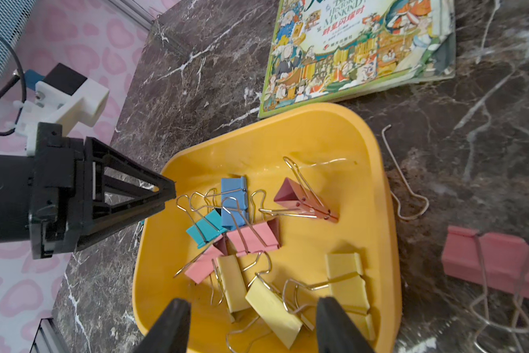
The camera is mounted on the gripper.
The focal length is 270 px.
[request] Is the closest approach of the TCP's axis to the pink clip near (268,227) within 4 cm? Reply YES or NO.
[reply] NO
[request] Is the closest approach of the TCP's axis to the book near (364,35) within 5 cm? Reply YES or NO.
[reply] NO
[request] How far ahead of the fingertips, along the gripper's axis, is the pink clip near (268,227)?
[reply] 12.8 cm in the pointing direction.
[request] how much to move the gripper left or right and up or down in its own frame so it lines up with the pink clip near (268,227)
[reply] Shift 1.7 cm right and 6.9 cm down.
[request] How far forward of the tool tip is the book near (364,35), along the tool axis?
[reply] Around 20.8 cm forward.
